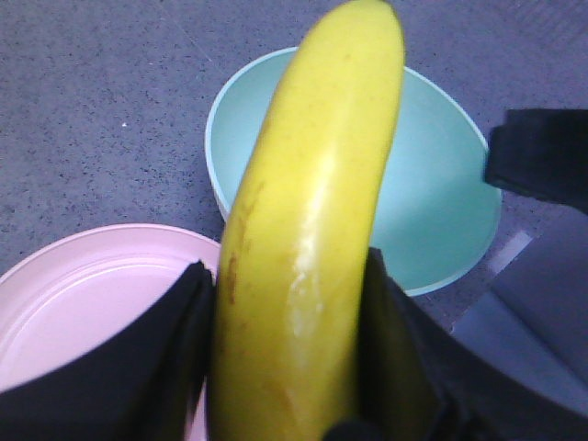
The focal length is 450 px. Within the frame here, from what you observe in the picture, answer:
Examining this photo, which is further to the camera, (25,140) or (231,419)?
(25,140)

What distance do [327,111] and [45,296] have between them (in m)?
0.258

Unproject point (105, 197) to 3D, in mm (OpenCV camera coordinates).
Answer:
(-145, -2, 347)

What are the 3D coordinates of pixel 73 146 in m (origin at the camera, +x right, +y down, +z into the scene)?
(-0.178, -0.043, 0.365)

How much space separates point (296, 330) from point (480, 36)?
56.6 centimetres

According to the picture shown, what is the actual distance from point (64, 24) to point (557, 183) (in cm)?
44.6

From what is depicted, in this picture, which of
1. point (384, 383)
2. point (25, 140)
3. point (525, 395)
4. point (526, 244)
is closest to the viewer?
point (525, 395)

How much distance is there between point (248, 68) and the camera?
1.020ft

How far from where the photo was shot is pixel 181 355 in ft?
0.287

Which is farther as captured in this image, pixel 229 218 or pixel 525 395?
pixel 229 218

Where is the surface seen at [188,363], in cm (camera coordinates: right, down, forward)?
(-2.1, 3.3, 9.1)

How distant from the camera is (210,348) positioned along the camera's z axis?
11.1cm

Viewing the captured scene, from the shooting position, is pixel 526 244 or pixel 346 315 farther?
pixel 526 244

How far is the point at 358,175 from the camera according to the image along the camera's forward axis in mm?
116

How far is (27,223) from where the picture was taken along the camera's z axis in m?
0.324

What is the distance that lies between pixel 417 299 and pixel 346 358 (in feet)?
0.869

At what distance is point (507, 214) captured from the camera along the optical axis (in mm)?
417

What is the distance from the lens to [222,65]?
0.447 meters

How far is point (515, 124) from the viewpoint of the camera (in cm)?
16.0

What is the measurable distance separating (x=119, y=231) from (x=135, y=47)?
21.3 cm

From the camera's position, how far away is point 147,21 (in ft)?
1.506

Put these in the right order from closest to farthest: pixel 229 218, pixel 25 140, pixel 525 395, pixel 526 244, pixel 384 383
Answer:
pixel 525 395 → pixel 384 383 → pixel 229 218 → pixel 25 140 → pixel 526 244

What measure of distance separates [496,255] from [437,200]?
95 mm
